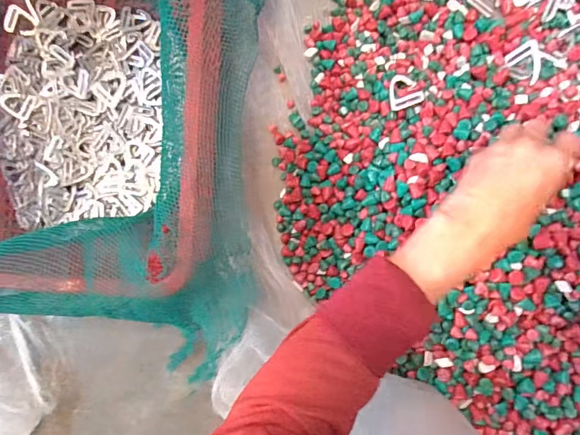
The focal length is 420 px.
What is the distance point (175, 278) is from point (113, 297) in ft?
0.221

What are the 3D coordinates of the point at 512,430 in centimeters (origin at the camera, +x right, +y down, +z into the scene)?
(23.3, 22.3, 43.8)

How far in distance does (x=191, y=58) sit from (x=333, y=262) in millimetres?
265

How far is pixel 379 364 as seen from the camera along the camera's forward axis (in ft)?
0.946

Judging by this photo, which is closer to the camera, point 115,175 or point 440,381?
point 440,381

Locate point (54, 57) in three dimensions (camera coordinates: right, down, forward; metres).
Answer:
(-0.313, -0.214, 0.557)

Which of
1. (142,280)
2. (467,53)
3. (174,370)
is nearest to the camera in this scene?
(142,280)

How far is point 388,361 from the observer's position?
29.1 cm

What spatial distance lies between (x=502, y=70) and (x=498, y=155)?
17.8cm

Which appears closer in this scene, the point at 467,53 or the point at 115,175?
the point at 467,53

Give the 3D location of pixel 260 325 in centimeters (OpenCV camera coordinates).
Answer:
(-3.1, 11.0, 42.8)

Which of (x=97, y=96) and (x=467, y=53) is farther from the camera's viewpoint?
(x=97, y=96)

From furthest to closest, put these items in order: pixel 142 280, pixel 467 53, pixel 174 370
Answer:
pixel 174 370 → pixel 467 53 → pixel 142 280

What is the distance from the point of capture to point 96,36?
0.555m

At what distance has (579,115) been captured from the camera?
1.334 ft

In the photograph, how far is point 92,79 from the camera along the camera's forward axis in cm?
54.4

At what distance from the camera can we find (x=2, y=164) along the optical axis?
554mm

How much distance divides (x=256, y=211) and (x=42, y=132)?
30.9cm

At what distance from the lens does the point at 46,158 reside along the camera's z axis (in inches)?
21.50

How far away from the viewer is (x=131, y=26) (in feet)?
1.801

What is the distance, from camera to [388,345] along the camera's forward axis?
289 millimetres

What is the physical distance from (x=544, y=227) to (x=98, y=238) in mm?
435

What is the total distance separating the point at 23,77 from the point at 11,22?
0.267 feet
